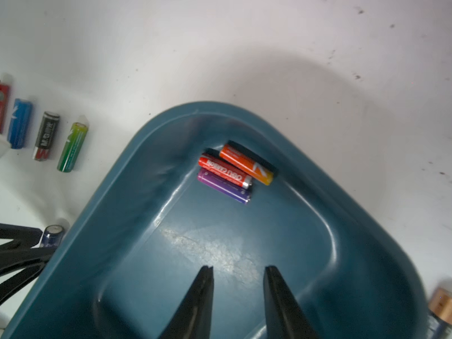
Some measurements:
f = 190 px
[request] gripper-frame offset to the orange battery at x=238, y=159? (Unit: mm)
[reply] Right: 2 millimeters, then up: 31 millimeters, then forward: 65 millimeters.
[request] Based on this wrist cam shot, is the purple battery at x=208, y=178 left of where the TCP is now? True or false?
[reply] True.
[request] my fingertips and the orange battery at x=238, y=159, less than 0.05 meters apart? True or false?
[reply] False.
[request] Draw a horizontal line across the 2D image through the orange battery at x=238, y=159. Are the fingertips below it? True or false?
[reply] True.
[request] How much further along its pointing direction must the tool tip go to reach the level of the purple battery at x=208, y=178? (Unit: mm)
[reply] Around 64 millimeters.
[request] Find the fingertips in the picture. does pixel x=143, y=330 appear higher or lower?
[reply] Lower.
